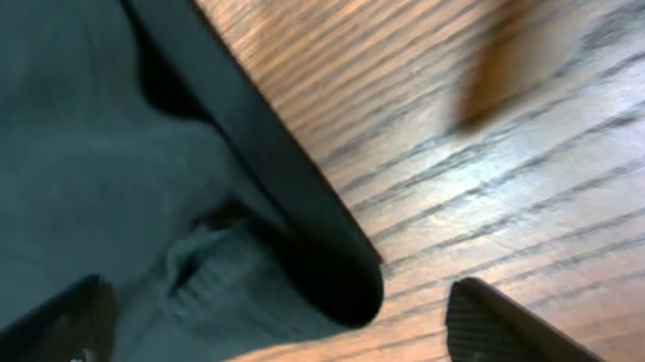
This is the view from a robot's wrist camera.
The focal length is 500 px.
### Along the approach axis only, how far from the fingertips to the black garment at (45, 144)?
6.7 cm

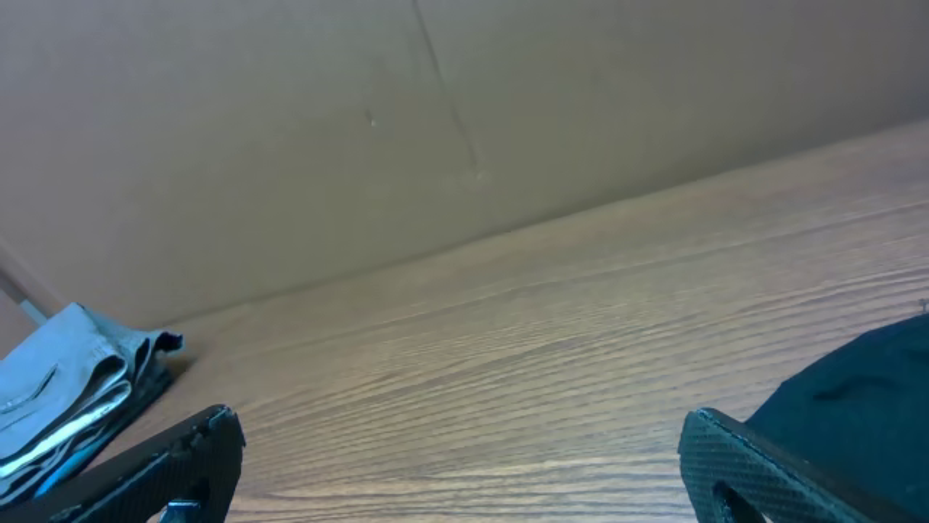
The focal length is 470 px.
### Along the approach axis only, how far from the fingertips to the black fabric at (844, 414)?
12.2 cm

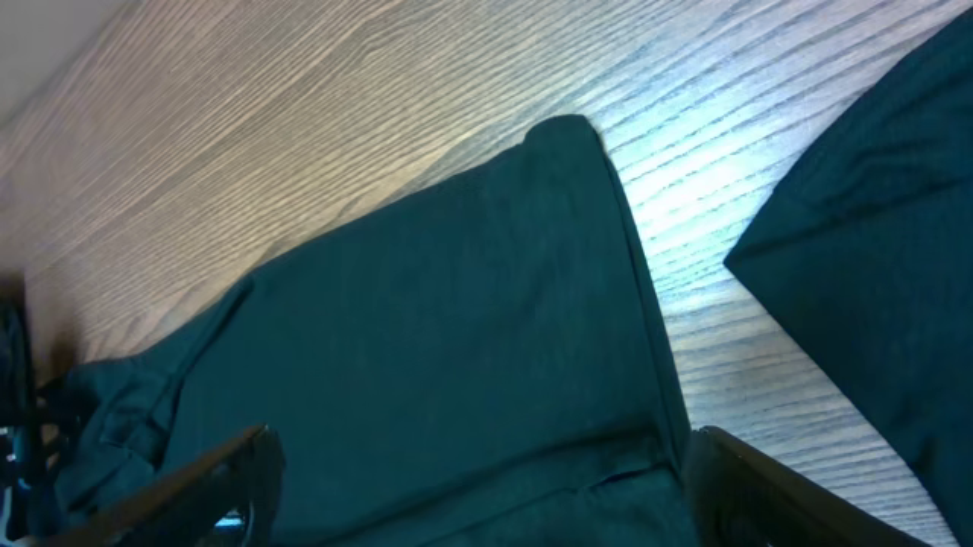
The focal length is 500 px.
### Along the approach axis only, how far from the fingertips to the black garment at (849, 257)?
11.8 cm

